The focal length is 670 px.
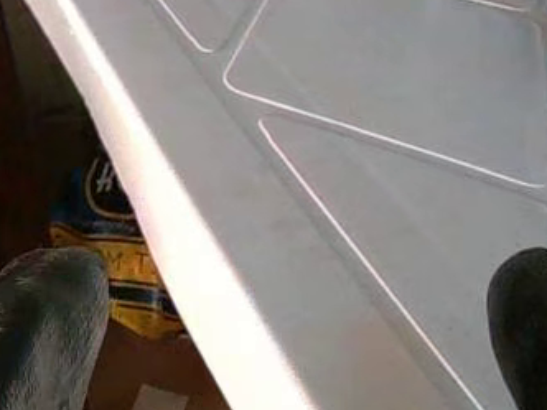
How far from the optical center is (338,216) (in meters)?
0.168

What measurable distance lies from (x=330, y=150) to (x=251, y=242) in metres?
0.043

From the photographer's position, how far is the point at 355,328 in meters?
0.142

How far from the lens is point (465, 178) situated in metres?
0.183

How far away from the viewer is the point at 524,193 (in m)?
0.181

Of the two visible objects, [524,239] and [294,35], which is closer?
[524,239]

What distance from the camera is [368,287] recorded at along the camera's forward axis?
0.495ft

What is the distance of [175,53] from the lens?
219 mm

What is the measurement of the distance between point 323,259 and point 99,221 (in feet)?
2.353

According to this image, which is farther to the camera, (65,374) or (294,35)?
(294,35)

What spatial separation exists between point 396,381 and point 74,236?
29.84 inches

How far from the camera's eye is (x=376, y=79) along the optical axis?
216 mm

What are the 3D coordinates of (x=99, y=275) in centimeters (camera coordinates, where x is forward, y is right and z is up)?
(10.2, -2.7, -1.1)

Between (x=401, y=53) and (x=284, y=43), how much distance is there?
1.56 inches

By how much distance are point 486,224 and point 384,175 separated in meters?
0.030

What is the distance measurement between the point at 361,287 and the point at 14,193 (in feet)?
1.195

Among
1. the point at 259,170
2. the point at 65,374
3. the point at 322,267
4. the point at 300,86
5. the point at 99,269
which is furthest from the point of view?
the point at 300,86

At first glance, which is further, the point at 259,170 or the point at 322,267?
the point at 259,170

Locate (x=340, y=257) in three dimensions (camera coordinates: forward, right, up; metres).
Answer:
(0.157, 0.016, -0.013)

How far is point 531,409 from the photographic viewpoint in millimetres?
87

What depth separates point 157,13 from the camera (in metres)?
0.237

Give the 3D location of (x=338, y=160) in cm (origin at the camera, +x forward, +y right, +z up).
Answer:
(18.4, 1.8, 1.2)

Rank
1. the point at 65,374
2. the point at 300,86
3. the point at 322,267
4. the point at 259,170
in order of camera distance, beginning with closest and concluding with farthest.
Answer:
the point at 65,374 < the point at 322,267 < the point at 259,170 < the point at 300,86
